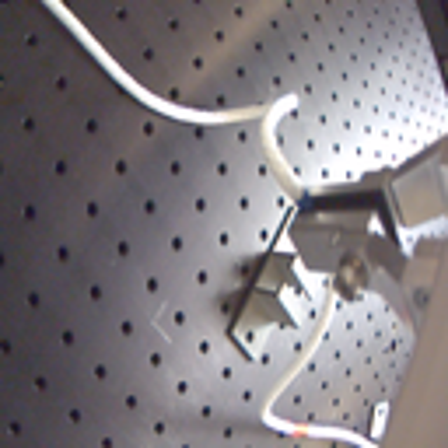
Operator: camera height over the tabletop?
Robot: The camera is at 20.2 centimetres.
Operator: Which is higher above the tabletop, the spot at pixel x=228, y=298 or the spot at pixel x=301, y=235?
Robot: The spot at pixel x=301, y=235 is higher.
